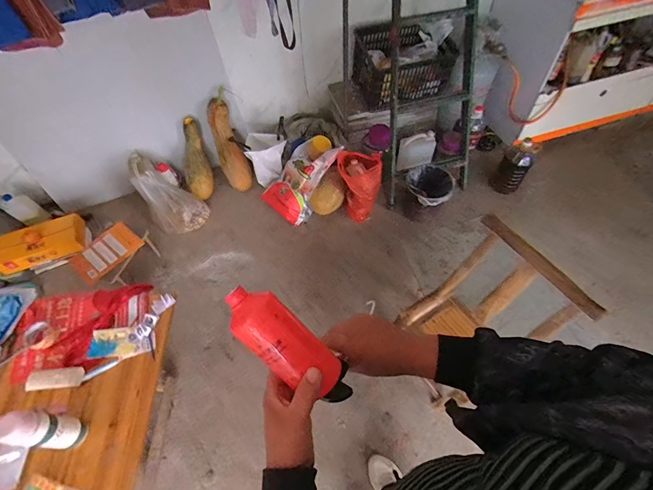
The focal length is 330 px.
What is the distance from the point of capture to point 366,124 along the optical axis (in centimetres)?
189.1

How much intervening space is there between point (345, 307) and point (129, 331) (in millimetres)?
953

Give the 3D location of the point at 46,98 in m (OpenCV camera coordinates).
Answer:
(-1.394, -0.728, 1.661)

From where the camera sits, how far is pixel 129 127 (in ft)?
6.206

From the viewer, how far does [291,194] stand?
190.2 centimetres

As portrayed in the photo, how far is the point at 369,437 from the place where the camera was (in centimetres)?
137.8

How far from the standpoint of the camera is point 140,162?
1944mm

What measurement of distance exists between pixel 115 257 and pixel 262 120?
3.790ft

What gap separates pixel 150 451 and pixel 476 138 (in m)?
2.333

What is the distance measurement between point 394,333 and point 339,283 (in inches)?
48.65

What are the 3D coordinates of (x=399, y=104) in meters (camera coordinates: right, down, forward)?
(0.391, -0.755, 1.779)

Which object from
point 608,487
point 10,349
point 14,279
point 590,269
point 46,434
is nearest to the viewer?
point 608,487

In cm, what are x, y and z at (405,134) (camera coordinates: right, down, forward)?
(47.1, -65.8, 196.9)

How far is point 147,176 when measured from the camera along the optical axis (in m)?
1.812

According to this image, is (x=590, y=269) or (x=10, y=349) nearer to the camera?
(x=10, y=349)

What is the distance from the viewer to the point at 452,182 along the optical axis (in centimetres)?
184.4

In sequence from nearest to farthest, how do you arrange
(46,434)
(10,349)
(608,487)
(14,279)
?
(608,487), (46,434), (10,349), (14,279)

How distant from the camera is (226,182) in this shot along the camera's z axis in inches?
85.47

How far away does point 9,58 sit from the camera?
1499 mm

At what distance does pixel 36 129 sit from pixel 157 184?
0.660 metres

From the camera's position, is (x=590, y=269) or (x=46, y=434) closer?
(x=46, y=434)

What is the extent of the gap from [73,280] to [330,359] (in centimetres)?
209.2
